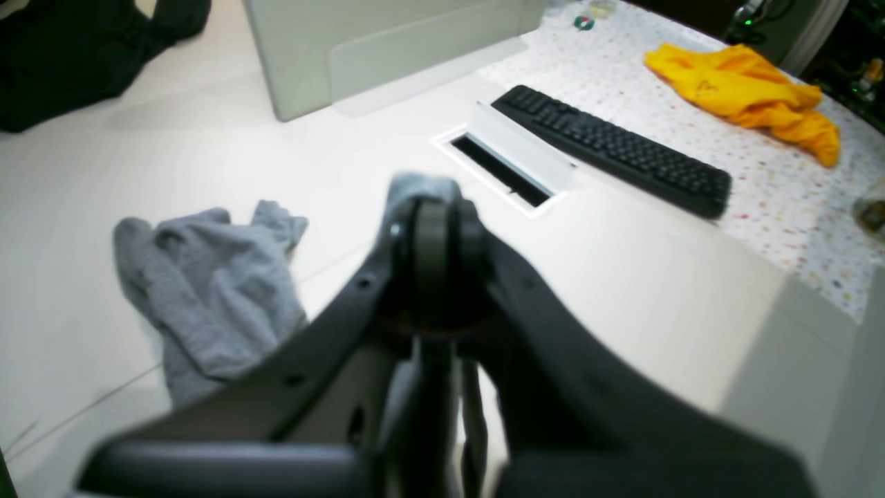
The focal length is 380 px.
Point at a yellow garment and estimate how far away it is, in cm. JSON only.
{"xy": [747, 87], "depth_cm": 75.5}
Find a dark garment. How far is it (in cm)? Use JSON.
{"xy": [77, 48], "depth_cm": 66.9}
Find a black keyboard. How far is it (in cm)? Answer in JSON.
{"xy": [612, 149], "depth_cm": 64.9}
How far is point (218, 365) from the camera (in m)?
0.370
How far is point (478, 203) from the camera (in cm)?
56.9
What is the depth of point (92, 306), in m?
0.412
